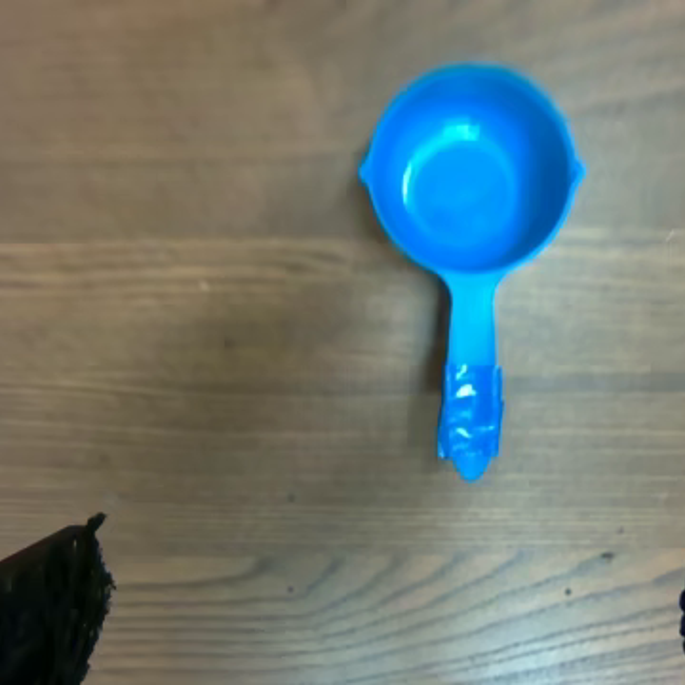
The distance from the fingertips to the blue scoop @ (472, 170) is 24cm.
